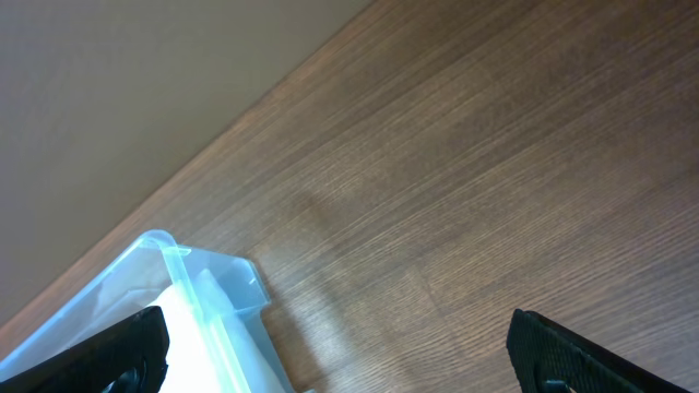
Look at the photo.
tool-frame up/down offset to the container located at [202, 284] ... 129mm down.
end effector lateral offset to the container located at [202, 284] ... 127mm to the left.
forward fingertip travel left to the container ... 177mm.
